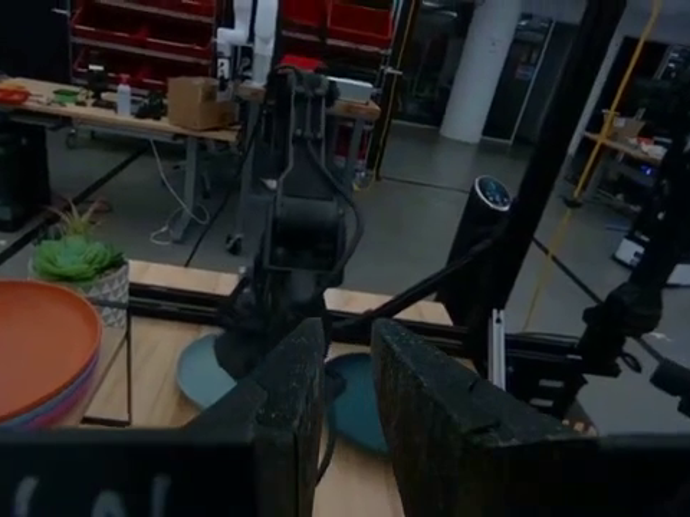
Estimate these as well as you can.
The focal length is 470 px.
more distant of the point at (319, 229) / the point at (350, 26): point at (350, 26)
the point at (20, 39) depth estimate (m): 3.4
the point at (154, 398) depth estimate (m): 0.6
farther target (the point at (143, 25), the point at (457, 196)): point at (457, 196)
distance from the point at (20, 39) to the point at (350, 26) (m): 2.6
